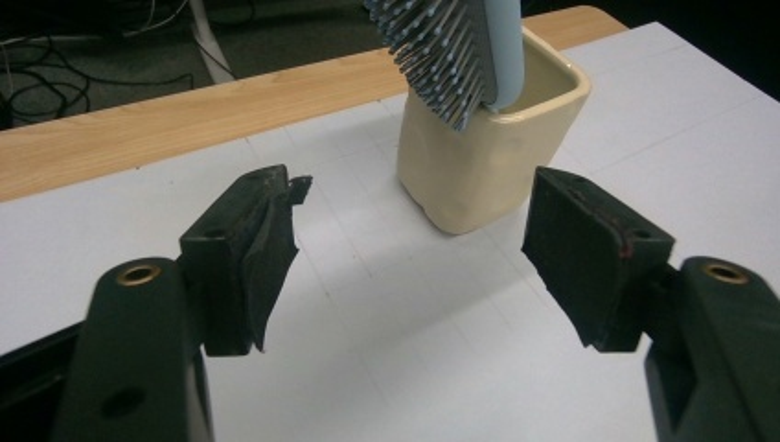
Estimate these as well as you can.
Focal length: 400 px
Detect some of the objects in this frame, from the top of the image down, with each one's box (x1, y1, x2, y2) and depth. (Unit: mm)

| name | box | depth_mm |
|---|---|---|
| beige ceramic cup | [397, 29, 591, 234] | 228 |
| black cable | [0, 37, 195, 123] | 1258 |

